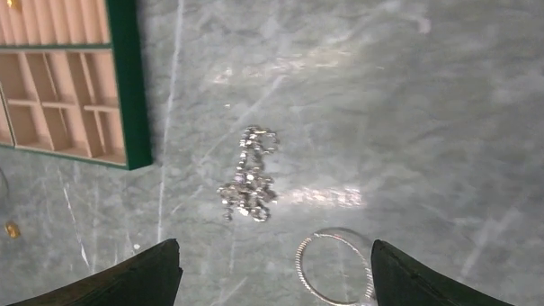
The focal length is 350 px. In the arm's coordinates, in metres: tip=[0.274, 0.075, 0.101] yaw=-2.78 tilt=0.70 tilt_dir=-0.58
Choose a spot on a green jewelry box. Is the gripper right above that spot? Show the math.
Green jewelry box: at (56, 114)
Spot straight below the gripper: (342, 192)
Gap right in the picture ≈ -0.254 m
Gap up in the picture ≈ 0.043 m
Picture right, in the arm's axes = (cos(yaw), sin(yaw)) = (cos(-2.78), sin(-2.78)) = (-0.935, -0.354)
Picture up, in the arm's axes = (-sin(yaw), cos(yaw)) = (0.354, -0.935)
Move = gap right × picture right + gap up × picture up = -0.254 × (-0.935, -0.354) + 0.043 × (0.354, -0.935) = (0.253, 0.050) m
Target = tip + move = (0.274, 0.075) + (0.253, 0.050) = (0.527, 0.125) m
Distance to move = √(0.253² + 0.050²) = 0.258 m
Lined up (within 0.02 m)? 0.258 ≥ 0.02, so no
